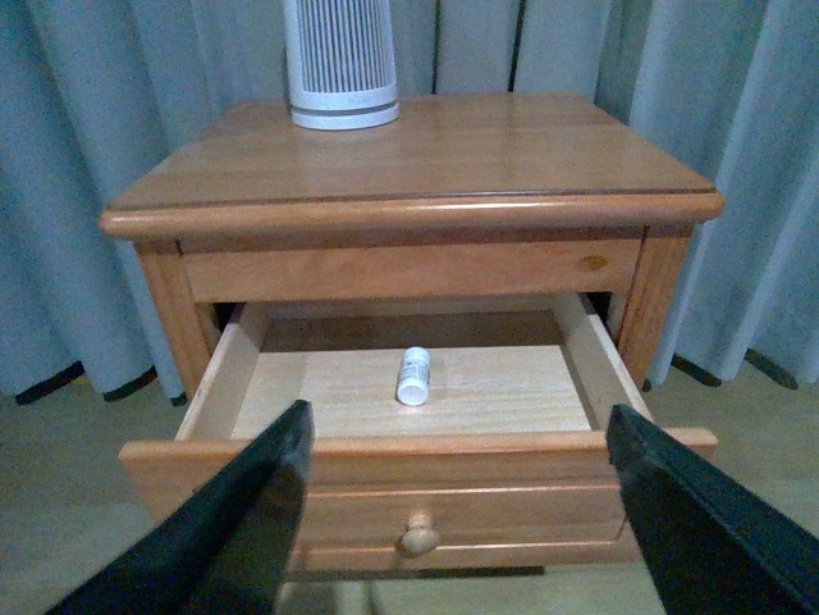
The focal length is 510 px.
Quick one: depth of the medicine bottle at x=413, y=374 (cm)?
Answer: That's 48.5 cm.
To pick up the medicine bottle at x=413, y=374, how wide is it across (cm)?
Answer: Around 3.0 cm across.
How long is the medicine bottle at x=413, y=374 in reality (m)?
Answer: Around 0.062 m long.
